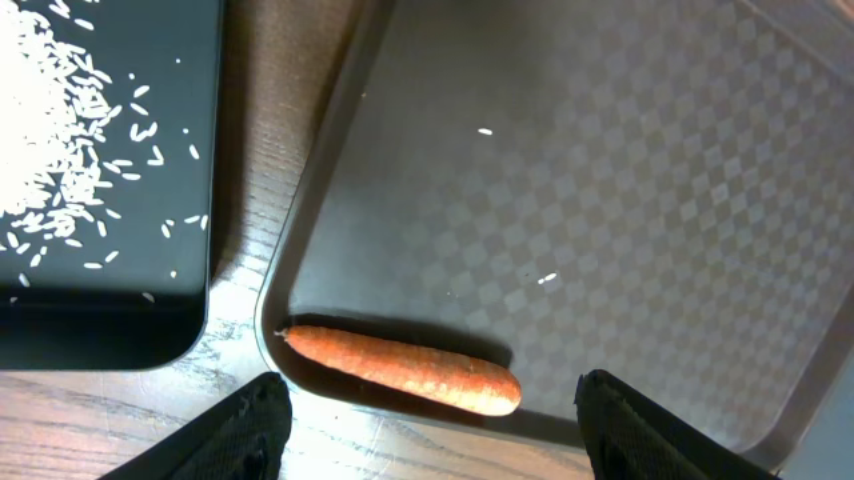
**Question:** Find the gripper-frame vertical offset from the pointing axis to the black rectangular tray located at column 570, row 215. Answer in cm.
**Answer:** down: 2.3

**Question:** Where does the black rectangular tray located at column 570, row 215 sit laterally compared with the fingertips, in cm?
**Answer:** right: 8.0

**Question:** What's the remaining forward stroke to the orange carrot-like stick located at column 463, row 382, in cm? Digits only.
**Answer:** 10.0

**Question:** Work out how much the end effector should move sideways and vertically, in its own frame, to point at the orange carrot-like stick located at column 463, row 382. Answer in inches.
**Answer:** right: 0.7, then down: 3.7

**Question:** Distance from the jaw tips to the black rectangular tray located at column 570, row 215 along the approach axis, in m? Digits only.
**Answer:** 0.157

